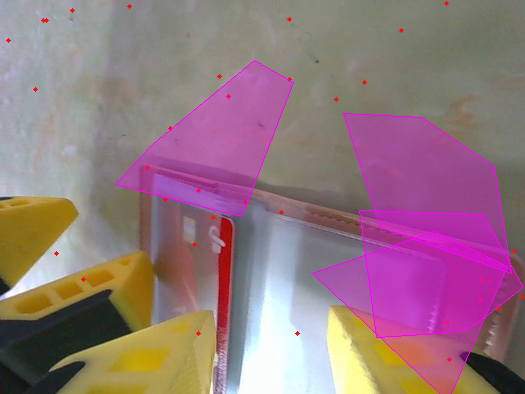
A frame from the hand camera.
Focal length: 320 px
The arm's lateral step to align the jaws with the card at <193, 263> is four centimetres to the left.
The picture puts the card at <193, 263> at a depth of fifteen centimetres.
